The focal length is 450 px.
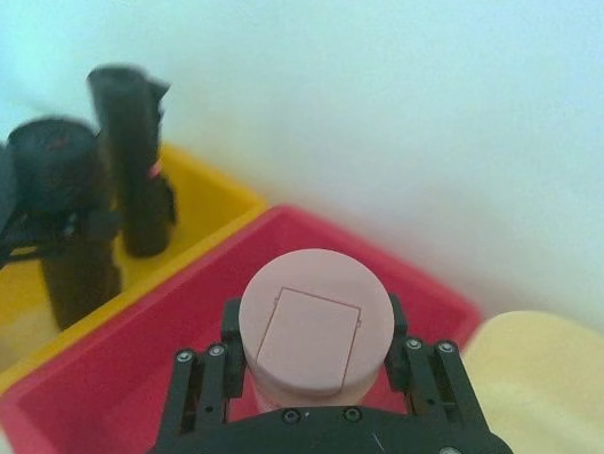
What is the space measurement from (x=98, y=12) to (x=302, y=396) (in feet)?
1.51

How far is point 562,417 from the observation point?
1.005 ft

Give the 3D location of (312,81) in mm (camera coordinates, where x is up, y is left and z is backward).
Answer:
(111, -8, -344)

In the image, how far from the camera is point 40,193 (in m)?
0.24

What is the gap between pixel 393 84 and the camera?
30.4 centimetres

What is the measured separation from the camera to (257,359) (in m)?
0.14

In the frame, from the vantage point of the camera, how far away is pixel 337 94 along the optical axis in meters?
0.34

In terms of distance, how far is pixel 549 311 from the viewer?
0.31 metres

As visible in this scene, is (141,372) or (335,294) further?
(141,372)

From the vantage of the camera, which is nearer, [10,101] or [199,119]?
[199,119]

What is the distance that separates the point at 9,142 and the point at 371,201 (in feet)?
0.82

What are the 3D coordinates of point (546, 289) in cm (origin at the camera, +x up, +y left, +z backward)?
(-4.2, -16.4, -30.2)

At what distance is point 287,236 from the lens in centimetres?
37.5

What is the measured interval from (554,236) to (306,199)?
0.20 m

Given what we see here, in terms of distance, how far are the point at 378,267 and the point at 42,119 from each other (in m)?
0.23

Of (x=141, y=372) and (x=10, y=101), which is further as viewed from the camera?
(x=10, y=101)

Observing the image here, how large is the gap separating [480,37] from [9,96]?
66.6 centimetres

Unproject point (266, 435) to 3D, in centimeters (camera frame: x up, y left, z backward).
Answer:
(-4.9, 0.8, -10.6)

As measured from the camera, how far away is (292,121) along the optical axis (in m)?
0.38

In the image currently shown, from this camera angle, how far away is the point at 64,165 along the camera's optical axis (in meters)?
0.23

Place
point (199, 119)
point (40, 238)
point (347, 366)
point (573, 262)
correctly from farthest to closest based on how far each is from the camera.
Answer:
point (199, 119) → point (573, 262) → point (40, 238) → point (347, 366)

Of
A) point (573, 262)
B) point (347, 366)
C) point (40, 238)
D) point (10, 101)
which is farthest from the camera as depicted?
point (10, 101)

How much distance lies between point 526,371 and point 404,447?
0.25 metres
